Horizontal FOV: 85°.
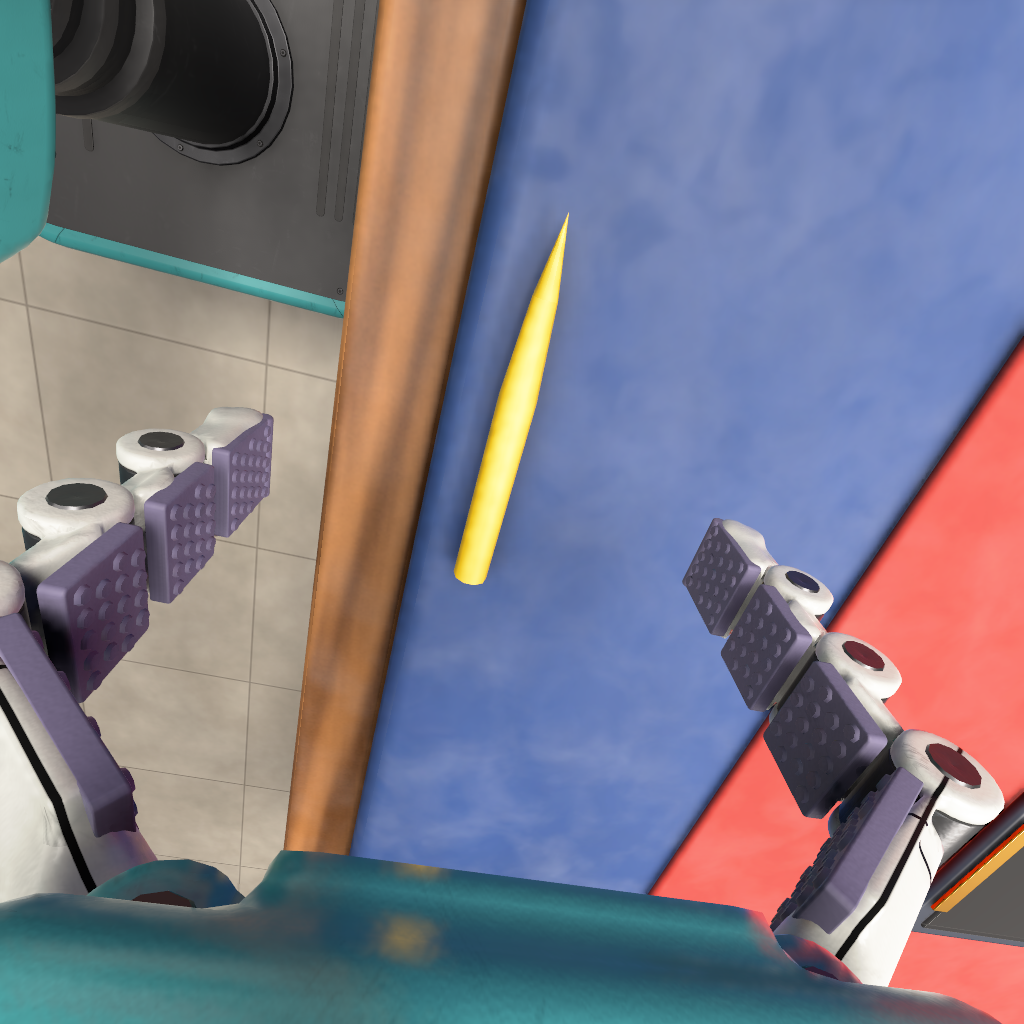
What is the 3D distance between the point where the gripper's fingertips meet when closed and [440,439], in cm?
11.1

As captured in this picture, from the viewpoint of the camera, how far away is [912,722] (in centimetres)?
32.0

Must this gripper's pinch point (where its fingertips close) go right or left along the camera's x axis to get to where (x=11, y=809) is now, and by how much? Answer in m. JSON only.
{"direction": "left", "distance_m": 0.045}

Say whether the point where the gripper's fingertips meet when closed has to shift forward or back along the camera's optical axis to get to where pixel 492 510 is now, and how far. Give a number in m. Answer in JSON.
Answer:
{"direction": "forward", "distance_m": 0.095}

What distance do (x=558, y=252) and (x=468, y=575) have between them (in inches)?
5.59

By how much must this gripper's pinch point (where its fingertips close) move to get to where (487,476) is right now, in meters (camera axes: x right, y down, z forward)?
(-0.006, -0.013, 0.089)

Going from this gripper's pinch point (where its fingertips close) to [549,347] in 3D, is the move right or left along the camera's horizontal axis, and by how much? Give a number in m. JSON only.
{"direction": "right", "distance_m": 0.020}

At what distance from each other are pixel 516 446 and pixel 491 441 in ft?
0.035

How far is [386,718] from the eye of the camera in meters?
0.332

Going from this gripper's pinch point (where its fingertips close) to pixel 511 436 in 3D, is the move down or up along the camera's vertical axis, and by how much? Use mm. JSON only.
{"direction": "up", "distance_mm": 29}

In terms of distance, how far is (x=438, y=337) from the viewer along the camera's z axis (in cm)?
28.2

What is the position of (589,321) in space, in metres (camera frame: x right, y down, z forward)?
(0.031, -0.076, 0.222)

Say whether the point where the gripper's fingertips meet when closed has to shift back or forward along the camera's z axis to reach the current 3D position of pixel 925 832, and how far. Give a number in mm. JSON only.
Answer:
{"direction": "back", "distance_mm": 69}

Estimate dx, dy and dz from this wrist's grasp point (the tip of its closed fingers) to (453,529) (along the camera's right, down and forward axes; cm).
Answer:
(-2.4, 1.0, 11.7)

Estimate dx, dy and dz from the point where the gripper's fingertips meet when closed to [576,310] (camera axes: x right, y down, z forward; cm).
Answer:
(3.0, -7.7, 7.0)

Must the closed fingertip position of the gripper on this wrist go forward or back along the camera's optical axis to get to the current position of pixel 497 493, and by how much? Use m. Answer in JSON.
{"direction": "forward", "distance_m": 0.091}

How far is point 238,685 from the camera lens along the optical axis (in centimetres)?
137.1

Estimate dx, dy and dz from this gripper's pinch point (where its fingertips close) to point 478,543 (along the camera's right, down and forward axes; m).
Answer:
(-0.011, 0.016, 0.103)

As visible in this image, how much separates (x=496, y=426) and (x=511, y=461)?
16 mm

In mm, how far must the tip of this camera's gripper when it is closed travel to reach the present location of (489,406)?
98
